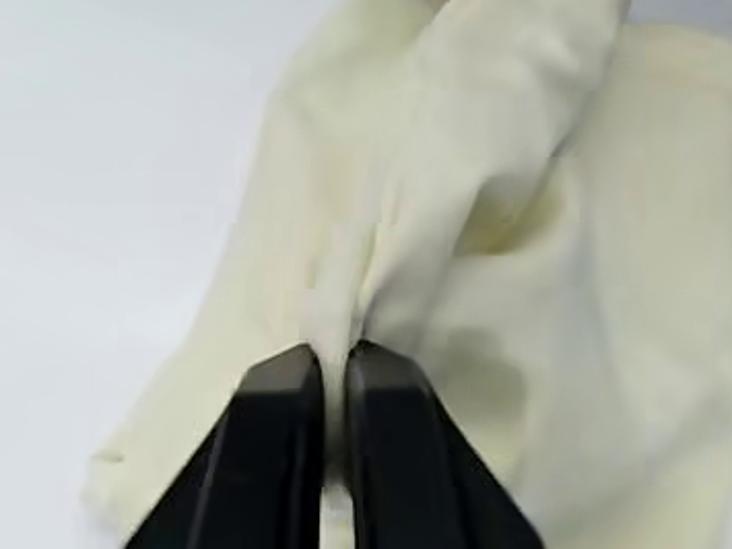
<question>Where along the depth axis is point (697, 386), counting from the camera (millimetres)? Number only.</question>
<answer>175</answer>
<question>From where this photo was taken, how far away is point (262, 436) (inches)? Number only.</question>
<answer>2.7</answer>
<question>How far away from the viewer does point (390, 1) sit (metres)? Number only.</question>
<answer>0.268</answer>
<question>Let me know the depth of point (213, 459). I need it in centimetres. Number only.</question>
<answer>6.6</answer>
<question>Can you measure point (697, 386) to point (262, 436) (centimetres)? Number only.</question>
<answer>15.2</answer>
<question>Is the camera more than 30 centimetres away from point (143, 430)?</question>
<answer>No.</answer>
